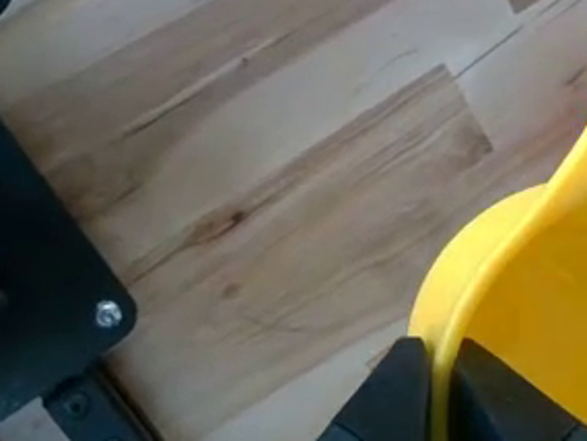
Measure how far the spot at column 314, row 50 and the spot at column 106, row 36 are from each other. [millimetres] ~78 mm.
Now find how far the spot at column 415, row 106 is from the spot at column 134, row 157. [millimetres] ~114 mm.
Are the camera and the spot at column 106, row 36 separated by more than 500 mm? No.
